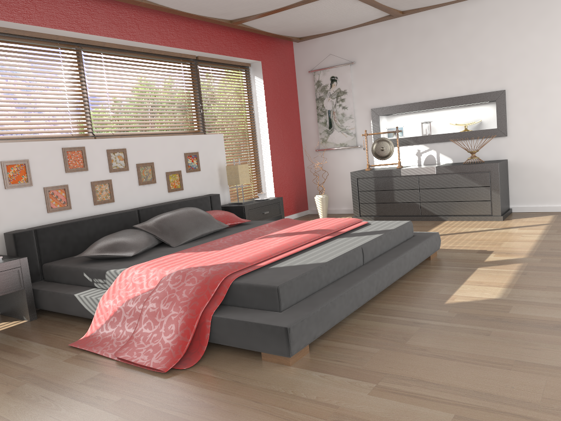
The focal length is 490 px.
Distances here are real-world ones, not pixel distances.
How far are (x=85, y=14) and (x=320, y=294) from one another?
3.26 metres

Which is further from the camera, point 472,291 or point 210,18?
point 210,18

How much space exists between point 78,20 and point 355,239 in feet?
9.74

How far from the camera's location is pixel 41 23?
151 inches

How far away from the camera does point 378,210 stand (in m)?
5.85

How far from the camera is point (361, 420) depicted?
1.68 m

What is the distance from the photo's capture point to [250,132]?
6.26m

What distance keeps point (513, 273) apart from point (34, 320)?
3.17 m

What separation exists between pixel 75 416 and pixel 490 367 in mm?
1658

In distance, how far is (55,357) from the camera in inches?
99.7

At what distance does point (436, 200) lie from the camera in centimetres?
544

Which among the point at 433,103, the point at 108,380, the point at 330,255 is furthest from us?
the point at 433,103

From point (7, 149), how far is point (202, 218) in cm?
152

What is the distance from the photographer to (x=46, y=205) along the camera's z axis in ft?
12.3

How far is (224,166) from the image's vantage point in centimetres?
544

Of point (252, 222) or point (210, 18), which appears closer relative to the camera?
point (252, 222)

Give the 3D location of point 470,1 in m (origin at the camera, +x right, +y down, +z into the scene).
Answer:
(2.13, -2.33, 5.43)

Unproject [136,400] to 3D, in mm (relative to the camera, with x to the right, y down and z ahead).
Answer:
(-586, 773, 1972)

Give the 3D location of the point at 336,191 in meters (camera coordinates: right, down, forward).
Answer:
(0.78, -0.27, 6.77)

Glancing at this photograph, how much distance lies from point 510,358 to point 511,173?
3.96 m

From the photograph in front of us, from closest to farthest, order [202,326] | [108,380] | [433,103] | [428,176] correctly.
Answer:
1. [108,380]
2. [202,326]
3. [428,176]
4. [433,103]

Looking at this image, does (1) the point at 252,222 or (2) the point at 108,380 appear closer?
(2) the point at 108,380

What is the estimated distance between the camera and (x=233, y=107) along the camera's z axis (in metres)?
6.00
